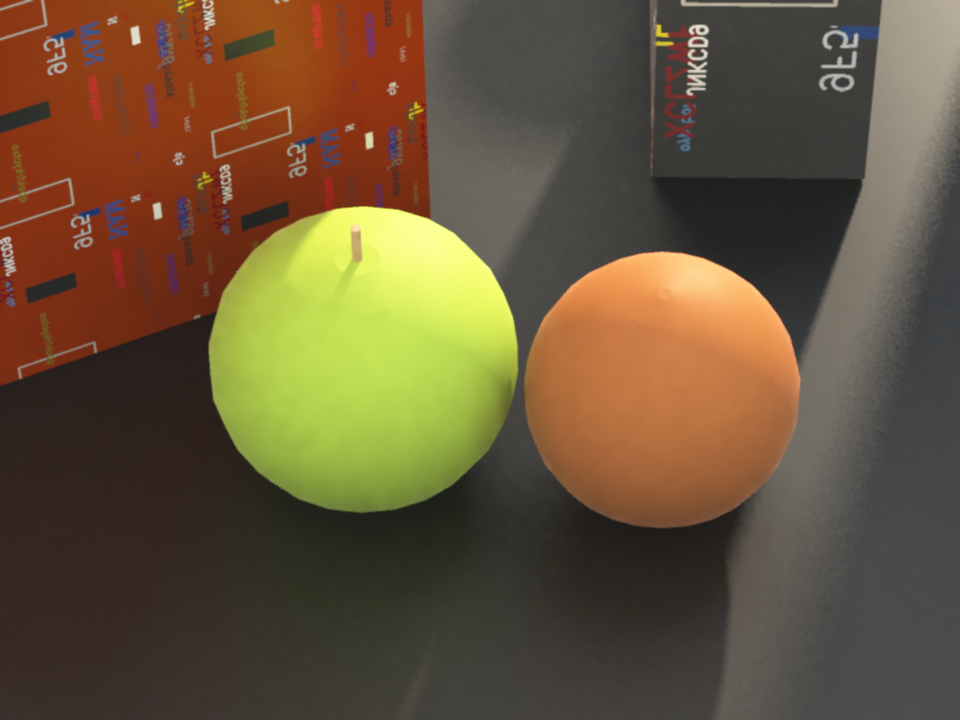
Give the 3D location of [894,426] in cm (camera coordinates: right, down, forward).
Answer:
(10.5, 1.7, 81.4)

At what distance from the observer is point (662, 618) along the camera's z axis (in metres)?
0.773

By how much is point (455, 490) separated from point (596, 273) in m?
0.070

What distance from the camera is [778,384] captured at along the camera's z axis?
758 millimetres

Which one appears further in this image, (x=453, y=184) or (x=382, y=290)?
(x=453, y=184)

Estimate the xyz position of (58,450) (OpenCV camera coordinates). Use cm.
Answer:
(-10.7, 2.3, 81.3)

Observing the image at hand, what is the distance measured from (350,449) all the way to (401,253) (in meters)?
0.048

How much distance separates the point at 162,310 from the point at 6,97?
0.304 feet

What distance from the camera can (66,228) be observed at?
80.0cm

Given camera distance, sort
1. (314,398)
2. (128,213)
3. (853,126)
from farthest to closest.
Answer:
(853,126) > (128,213) > (314,398)

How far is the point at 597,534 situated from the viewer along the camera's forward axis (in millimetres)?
791

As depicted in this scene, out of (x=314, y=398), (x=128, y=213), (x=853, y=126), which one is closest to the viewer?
(x=314, y=398)

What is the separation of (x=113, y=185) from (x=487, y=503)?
0.122 metres

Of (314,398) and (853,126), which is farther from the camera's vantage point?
(853,126)

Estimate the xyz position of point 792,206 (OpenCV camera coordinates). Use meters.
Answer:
(0.084, -0.041, 0.869)

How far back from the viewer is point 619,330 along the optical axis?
2.463 ft

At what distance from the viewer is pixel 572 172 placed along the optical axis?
2.886 ft

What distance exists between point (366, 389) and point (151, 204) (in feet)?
0.306

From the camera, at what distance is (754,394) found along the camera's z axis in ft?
2.467

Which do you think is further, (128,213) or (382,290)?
(128,213)

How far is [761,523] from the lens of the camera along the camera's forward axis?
793 millimetres

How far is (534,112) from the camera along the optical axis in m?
0.896
